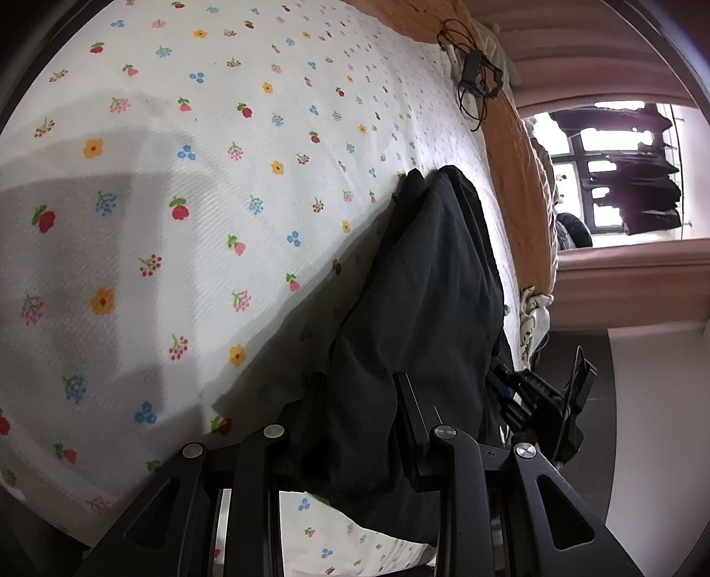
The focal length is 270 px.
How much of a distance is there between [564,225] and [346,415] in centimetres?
241.9

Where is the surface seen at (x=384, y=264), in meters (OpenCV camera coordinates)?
(0.015, -0.023, 0.140)

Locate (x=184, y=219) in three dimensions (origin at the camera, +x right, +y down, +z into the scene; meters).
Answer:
(-0.055, -0.029, 0.072)

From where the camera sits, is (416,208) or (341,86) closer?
(341,86)

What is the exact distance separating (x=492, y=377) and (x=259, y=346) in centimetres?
30.6

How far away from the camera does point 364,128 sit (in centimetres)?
15.4

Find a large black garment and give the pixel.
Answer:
(425, 275)

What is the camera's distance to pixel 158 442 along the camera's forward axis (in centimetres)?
6.1

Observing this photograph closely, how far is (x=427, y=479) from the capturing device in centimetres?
6.5

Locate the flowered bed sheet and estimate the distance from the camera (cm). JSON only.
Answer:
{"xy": [177, 221], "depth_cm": 7.0}

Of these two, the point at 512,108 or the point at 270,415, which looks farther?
the point at 512,108

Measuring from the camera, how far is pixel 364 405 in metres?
0.097

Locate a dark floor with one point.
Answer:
(590, 350)

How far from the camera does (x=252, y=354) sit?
9.4 centimetres

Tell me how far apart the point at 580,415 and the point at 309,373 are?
0.982 feet

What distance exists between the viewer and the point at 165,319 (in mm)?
68

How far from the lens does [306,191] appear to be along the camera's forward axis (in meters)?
0.113

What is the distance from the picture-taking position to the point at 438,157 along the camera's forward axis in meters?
0.293

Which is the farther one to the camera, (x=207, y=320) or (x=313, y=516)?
(x=313, y=516)

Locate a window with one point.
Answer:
(614, 140)

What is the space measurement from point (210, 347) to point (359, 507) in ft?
0.315
